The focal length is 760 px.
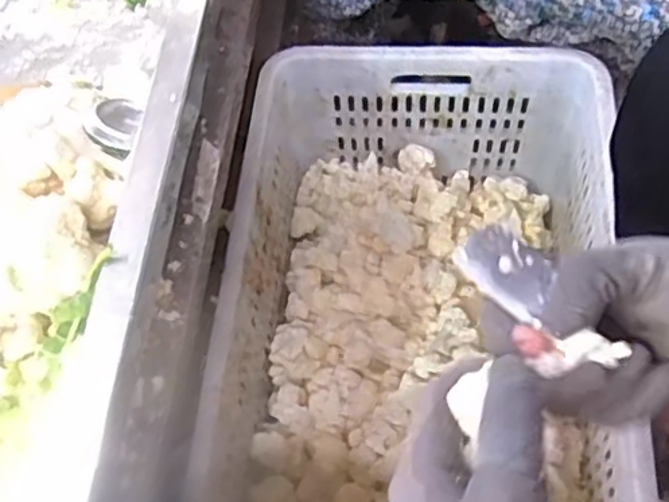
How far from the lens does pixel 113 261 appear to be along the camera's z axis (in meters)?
0.495

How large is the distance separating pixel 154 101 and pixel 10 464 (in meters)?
0.274

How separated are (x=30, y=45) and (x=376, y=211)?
0.391 m

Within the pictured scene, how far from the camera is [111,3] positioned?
2.382 feet

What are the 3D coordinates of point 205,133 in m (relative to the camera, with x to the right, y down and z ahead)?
(-0.104, -0.094, 0.621)

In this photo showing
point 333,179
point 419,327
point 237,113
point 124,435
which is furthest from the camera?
point 333,179

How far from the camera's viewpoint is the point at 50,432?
0.497 m

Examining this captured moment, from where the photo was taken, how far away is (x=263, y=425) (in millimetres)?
759

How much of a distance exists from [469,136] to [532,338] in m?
0.588

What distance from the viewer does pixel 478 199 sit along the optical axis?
0.902m

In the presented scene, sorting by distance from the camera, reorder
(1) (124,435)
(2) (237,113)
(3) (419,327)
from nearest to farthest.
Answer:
(1) (124,435)
(2) (237,113)
(3) (419,327)

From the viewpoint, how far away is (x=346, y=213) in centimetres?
89.8

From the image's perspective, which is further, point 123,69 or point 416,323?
point 416,323

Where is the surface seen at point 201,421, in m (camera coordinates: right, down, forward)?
(-0.103, 0.133, 0.582)

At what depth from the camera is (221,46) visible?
2.187 ft

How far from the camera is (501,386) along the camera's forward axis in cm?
30.1

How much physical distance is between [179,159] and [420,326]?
1.153ft

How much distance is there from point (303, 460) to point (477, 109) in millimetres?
425

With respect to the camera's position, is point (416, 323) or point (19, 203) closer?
point (19, 203)

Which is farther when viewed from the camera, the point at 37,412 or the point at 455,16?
the point at 455,16

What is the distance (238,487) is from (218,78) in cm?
37.0

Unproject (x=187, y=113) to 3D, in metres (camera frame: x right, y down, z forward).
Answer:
(-0.106, -0.099, 0.557)

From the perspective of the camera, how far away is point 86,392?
19.42 inches
